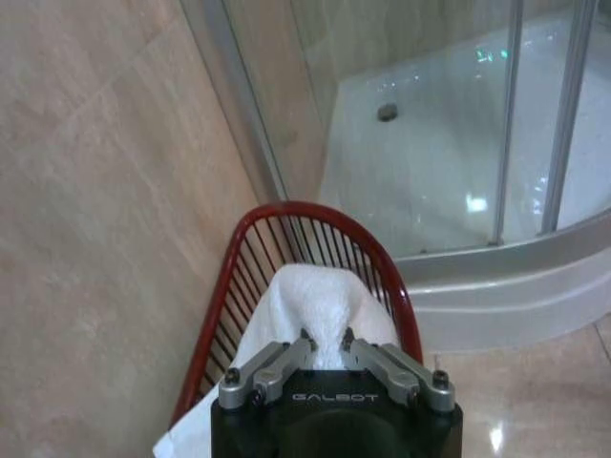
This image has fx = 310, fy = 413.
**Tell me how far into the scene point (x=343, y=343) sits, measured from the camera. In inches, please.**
6.1 inches

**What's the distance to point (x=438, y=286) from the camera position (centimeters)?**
56.1 centimeters

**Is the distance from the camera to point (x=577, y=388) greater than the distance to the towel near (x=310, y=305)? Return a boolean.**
true

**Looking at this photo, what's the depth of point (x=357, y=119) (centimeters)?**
43.4 centimeters

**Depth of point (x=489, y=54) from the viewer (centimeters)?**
36.8 centimeters

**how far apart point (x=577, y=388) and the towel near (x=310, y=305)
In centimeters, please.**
63.1 centimeters

